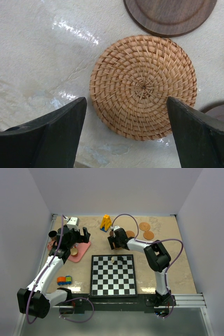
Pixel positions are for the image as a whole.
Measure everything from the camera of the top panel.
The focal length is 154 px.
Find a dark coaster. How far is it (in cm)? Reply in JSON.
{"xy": [170, 6], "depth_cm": 14.2}
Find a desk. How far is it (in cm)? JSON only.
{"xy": [46, 44], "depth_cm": 15.5}
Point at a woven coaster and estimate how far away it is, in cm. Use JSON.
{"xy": [142, 87], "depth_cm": 15.5}
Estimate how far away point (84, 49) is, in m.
0.154
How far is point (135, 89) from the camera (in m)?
0.155
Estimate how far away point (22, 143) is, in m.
0.061
